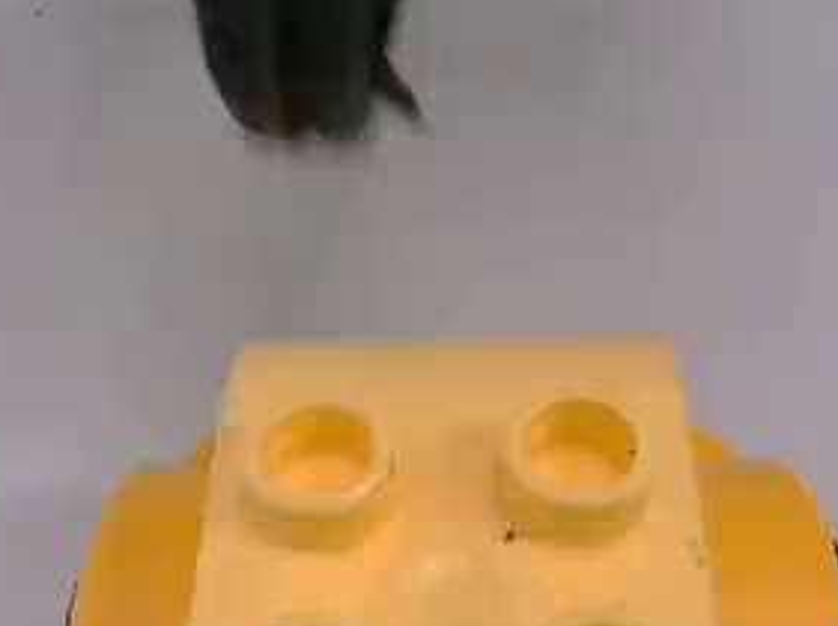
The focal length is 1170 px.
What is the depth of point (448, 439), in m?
0.083
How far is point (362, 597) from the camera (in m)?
0.075
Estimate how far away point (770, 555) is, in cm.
8.4
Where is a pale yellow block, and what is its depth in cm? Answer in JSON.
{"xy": [413, 544], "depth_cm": 7.8}
